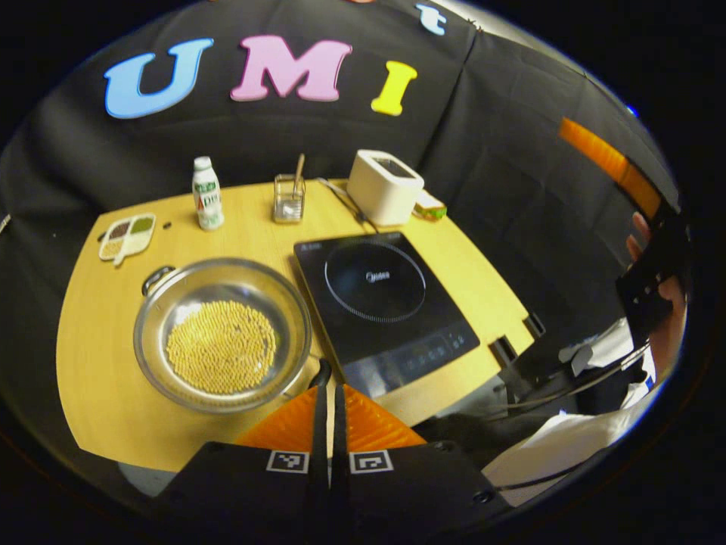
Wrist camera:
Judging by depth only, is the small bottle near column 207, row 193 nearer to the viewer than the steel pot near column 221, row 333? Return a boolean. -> false
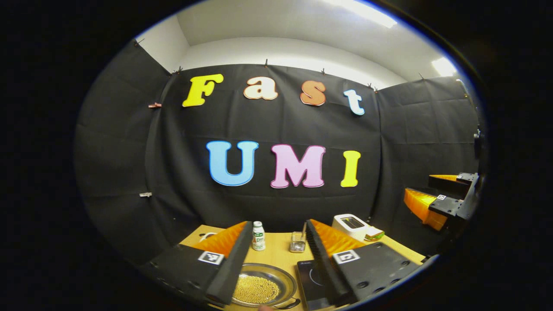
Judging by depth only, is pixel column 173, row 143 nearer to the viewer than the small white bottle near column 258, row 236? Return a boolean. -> false
